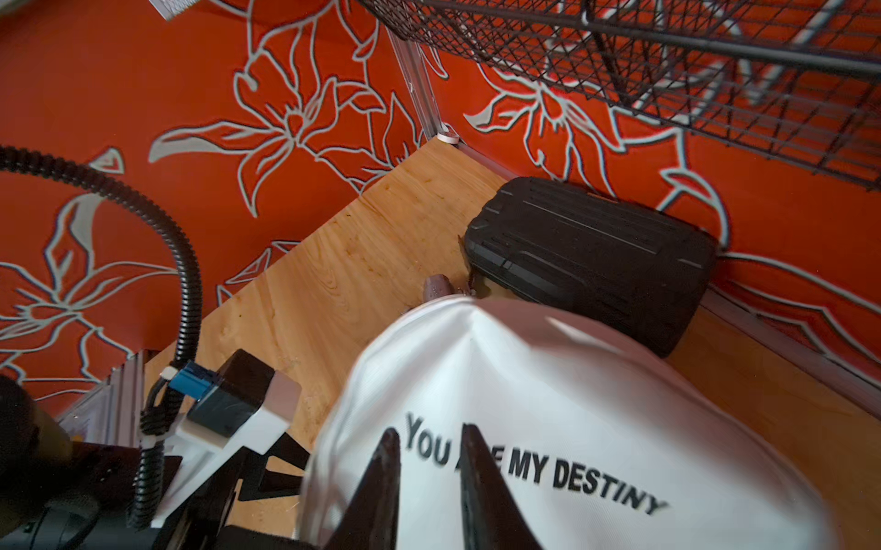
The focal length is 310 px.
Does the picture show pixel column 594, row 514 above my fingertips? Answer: No
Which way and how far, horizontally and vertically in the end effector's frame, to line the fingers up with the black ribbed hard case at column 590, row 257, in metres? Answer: Right: 0.175m and down: 0.054m
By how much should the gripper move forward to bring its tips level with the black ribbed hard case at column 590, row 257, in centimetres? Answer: Around 23.6cm
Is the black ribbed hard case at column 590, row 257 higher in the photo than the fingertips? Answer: Yes
